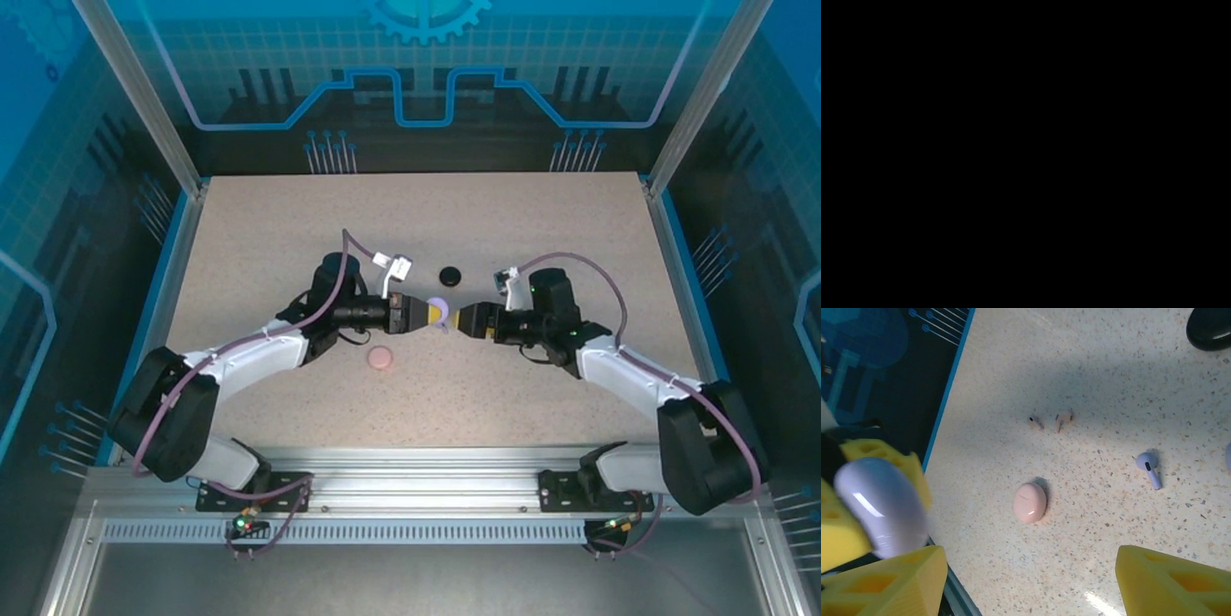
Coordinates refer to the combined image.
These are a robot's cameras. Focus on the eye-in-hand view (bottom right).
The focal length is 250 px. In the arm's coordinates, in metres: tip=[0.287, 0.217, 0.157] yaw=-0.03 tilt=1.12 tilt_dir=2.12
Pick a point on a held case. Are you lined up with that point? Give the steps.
Held case: pixel (882, 503)
Going straight down, the gripper lands at: (1179, 561)
Gap right in the image ≈ -0.032 m
Gap up in the image ≈ 0.018 m
Image right, in the arm's axes = (cos(yaw), sin(yaw)) = (cos(-0.03), sin(-0.03)) = (1.000, -0.030)
Image up, in the arm's axes = (-sin(yaw), cos(yaw)) = (0.030, 1.000)
Move = gap right × image right + gap up × image up = -0.032 × (1.000, -0.030) + 0.018 × (0.030, 1.000) = (-0.031, 0.019) m
Goal = tip + move = (0.287, 0.217) + (-0.031, 0.019) = (0.256, 0.236) m
Distance to move = √((-0.031)² + 0.019²) = 0.036 m
Lined up (within 0.02 m)? 0.036 ≥ 0.02, so no
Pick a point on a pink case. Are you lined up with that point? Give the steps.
Pink case: pixel (1030, 501)
Going straight down, the gripper lands at: (1179, 561)
Gap right in the image ≈ -0.140 m
Gap up in the image ≈ 0.069 m
Image right, in the arm's axes = (cos(yaw), sin(yaw)) = (cos(-0.03), sin(-0.03)) = (1.000, -0.030)
Image up, in the arm's axes = (-sin(yaw), cos(yaw)) = (0.030, 1.000)
Move = gap right × image right + gap up × image up = -0.140 × (1.000, -0.030) + 0.069 × (0.030, 1.000) = (-0.138, 0.073) m
Goal = tip + move = (0.287, 0.217) + (-0.138, 0.073) = (0.149, 0.290) m
Distance to move = √((-0.138)² + 0.073²) = 0.156 m
Lined up (within 0.02 m)? 0.156 ≥ 0.02, so no
